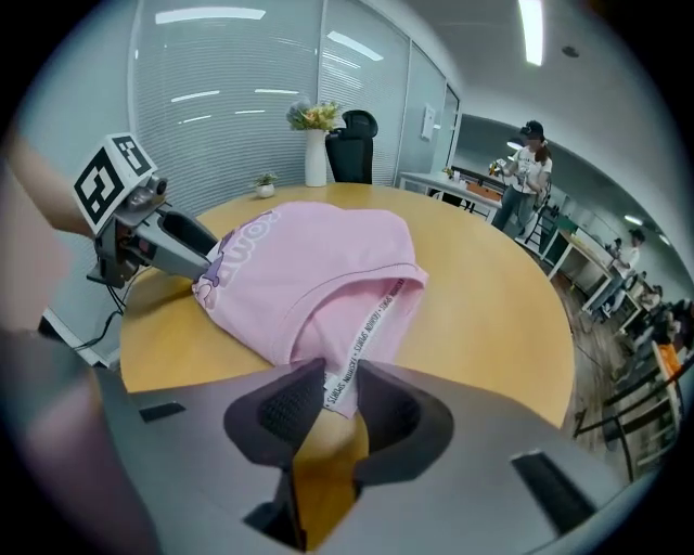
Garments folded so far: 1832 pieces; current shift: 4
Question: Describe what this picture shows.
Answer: A pink garment lies on a round wooden table between two grippers in an office, with a vase of flowers behind it and people in the background.

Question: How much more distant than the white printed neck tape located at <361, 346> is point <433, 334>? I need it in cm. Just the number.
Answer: 2.8

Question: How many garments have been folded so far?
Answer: So far, 1832 pieces have been folded.

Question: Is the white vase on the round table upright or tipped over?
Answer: Upright.

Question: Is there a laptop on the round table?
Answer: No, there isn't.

